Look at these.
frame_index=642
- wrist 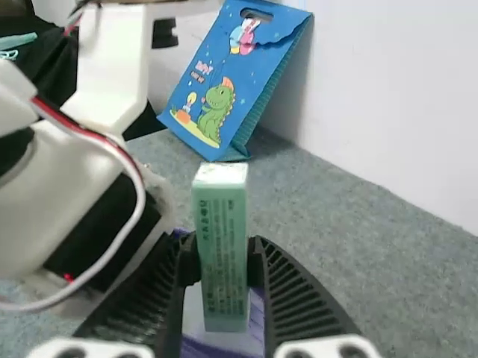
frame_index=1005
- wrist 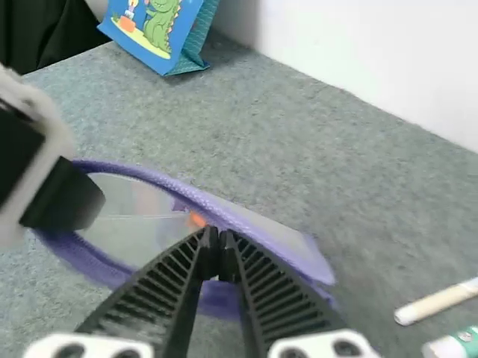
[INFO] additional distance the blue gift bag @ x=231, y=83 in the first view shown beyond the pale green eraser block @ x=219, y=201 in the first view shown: 45 cm.
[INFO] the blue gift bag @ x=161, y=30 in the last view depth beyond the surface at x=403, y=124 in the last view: 7 cm.
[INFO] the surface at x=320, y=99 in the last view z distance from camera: 48 cm.
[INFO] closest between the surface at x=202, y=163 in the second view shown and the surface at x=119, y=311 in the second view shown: The surface at x=119, y=311 in the second view shown.
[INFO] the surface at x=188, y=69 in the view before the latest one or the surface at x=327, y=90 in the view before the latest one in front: The surface at x=327, y=90 in the view before the latest one.
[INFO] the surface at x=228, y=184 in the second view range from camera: 37 cm.
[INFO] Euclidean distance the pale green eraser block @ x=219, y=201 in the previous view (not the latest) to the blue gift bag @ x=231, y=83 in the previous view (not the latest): 48 cm.
